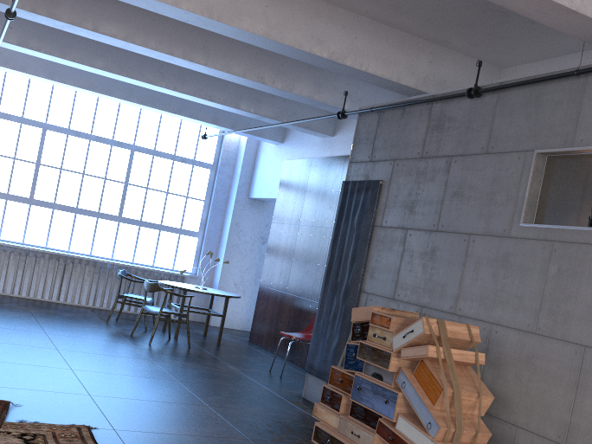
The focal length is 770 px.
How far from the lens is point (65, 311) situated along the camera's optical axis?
40.8 ft

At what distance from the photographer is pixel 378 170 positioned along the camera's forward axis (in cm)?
813

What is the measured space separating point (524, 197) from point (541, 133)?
20.1 inches

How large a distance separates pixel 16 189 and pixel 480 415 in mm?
10321

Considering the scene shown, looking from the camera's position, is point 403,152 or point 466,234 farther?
point 403,152

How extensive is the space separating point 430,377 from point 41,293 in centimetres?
950

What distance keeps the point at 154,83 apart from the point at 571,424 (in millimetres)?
7481

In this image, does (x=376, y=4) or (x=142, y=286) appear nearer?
(x=376, y=4)

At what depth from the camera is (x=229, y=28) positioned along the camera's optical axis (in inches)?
281

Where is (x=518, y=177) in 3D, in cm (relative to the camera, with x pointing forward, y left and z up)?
(607, -177, 35)

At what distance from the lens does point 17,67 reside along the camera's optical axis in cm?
1177

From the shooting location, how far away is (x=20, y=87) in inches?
528

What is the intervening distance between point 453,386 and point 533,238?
1.33 meters

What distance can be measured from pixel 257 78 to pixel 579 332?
5225 millimetres

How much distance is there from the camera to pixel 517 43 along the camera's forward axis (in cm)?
739

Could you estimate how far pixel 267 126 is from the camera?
36.4ft

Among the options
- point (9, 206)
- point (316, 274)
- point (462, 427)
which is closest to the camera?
point (462, 427)

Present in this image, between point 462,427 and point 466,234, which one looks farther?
point 466,234

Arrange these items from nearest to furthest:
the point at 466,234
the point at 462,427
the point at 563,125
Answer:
1. the point at 462,427
2. the point at 563,125
3. the point at 466,234

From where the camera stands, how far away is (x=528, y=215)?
5919 mm

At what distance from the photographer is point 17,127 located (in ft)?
44.0

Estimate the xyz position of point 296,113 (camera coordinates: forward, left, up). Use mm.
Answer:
(11477, -11, 1589)

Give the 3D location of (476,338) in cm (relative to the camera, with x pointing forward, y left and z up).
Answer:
(563, -135, -87)
